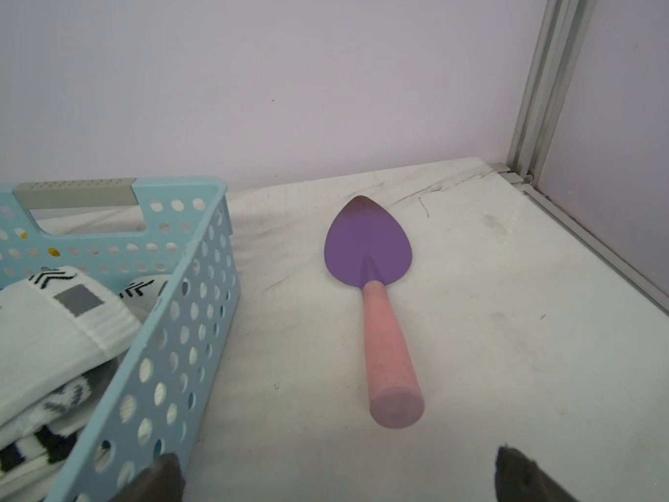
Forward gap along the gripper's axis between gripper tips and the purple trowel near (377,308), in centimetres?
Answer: Approx. 11.2 centimetres.
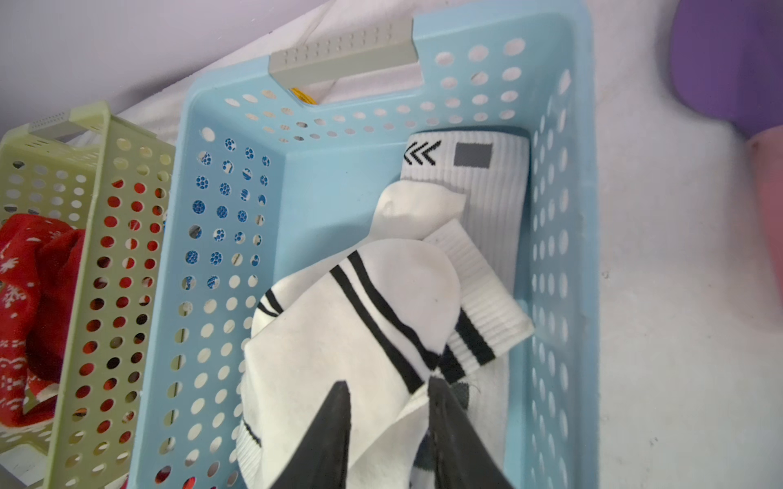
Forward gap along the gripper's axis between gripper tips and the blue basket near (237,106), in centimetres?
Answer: Approx. 12.9 centimetres.
